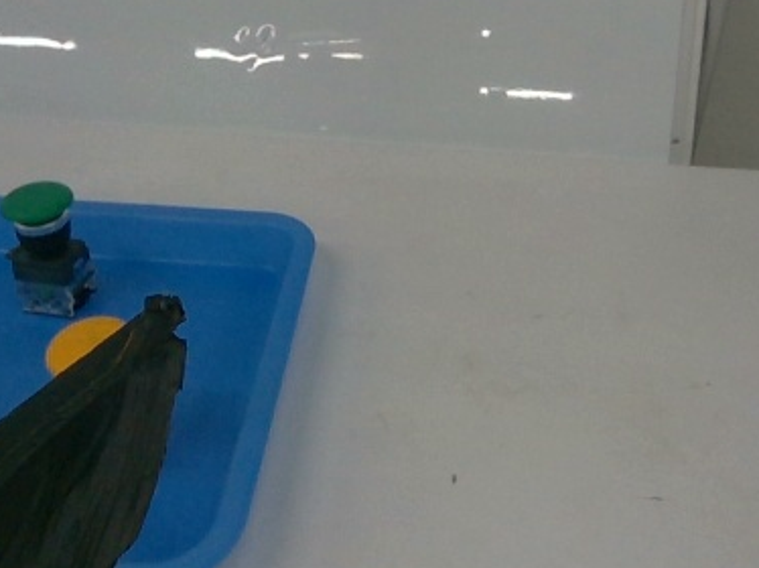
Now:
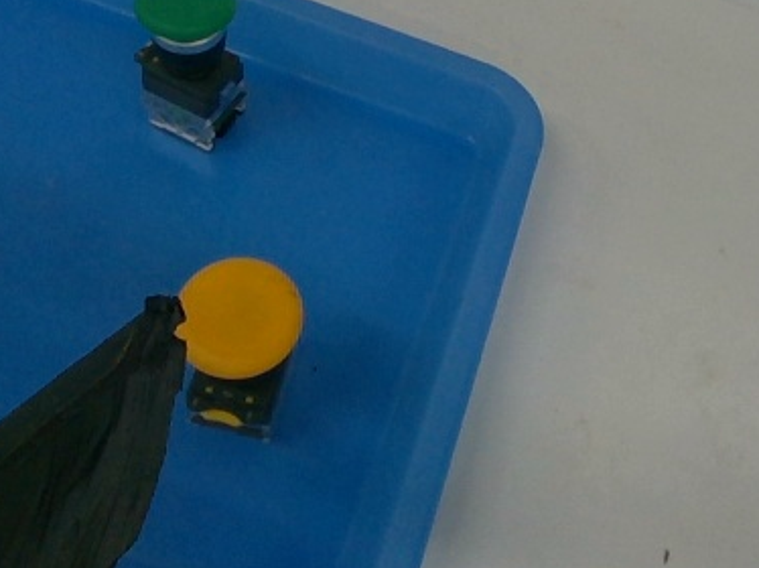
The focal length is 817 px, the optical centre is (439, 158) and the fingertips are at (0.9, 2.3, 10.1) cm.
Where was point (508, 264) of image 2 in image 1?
[297, 324]
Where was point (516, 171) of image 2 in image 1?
[296, 268]
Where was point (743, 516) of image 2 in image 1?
[508, 442]
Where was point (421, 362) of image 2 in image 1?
[242, 398]
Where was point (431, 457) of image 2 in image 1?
[253, 443]
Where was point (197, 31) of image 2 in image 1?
[48, 215]
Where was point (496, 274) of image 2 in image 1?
[288, 332]
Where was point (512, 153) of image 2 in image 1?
[292, 258]
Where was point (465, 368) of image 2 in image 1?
[271, 389]
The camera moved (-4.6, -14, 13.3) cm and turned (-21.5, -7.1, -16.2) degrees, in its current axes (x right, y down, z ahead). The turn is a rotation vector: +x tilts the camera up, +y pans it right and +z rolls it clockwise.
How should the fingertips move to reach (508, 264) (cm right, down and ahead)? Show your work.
Same point in image 1: (297, 324)
Lens distortion: small
Corrected for the turn = (297, 324) rotated by (21.5, 7.1, 16.2) degrees = (403, -14)
Disparity in y = -14 − 264 = -278 px
Pixels from centre = -14 − 158 = -172 px
Depth = (focal length × move down − pixels from centre × move ahead) ÷ disparity = (817 × (-14) − (-172) × 13.3) ÷ (-278) = (-11438 − (-2287.6)) ÷ (-278) = -9150.4 ÷ (-278) = 32.9 cm
Right of the camera = (x − centre x) × depth ÷ focal length = (508 − 439) × 32.9 ÷ 817 = 2.8 cm
Down from the camera = (y − centre y) × depth ÷ focal length = (264 − 158) × 32.9 ÷ 817 = 4.3 cm
From the fingertips = (right, down, depth) − fingertips = (2.8, 4.3, 32.9) − (0.9, 2.3, 10.1) = (1.9, 2.0, 22.8) cm
Between the fingers? no
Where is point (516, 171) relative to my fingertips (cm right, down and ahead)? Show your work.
Same point in image 1: (296, 268)
Lens distortion: small
Corrected for the turn = (296, 268) rotated by (21.5, 7.1, 16.2) degrees = (415, -70)
Disparity in y = -70 − 171 = -241 px
Pixels from centre = -70 − 158 = -228 px
Depth = (focal length × move down − pixels from centre × move ahead) ÷ disparity = (817 × (-14) − (-228) × 13.3) ÷ (-241) = (-11438 − (-3032.4)) ÷ (-241) = -8405.6 ÷ (-241) = 34.9 cm
Right of the camera = (x − centre x) × depth ÷ focal length = (516 − 439) × 34.9 ÷ 817 = 3.3 cm
Down from the camera = (y − centre y) × depth ÷ focal length = (171 − 158) × 34.9 ÷ 817 = 0.6 cm
From the fingertips = (right, down, depth) − fingertips = (3.3, 0.6, 34.9) − (0.9, 2.3, 10.1) = (2.4, -1.7, 24.8) cm
Between the fingers? no
